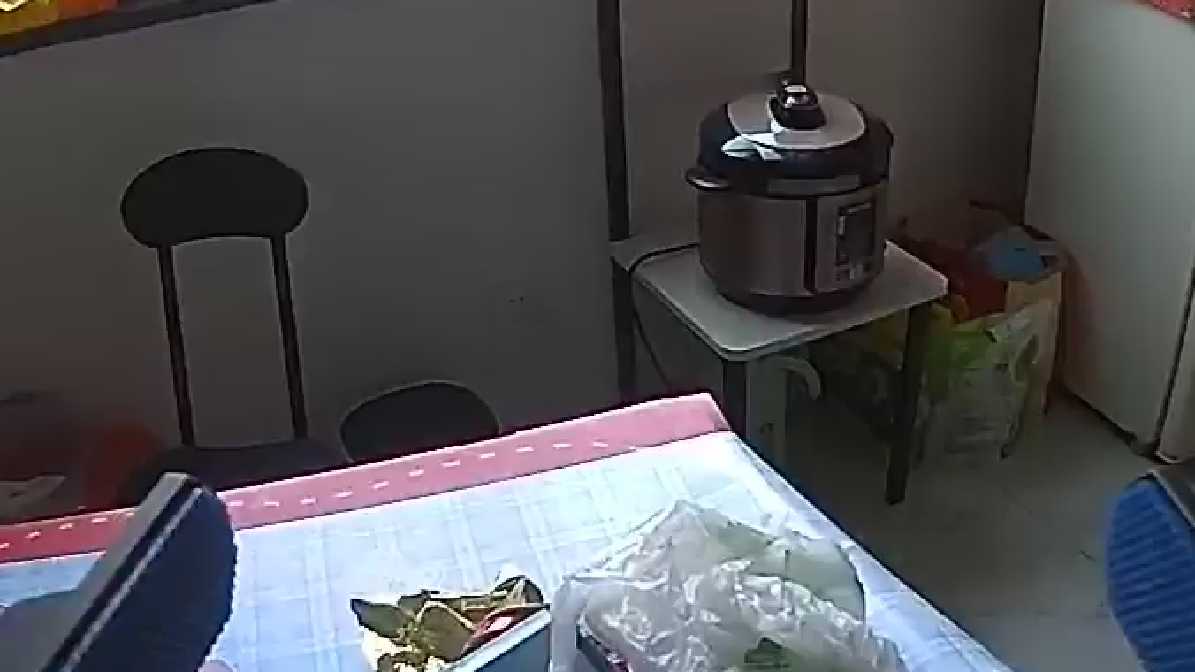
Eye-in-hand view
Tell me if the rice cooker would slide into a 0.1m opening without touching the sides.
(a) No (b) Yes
(a) No
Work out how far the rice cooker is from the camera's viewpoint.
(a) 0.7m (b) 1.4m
(b) 1.4m
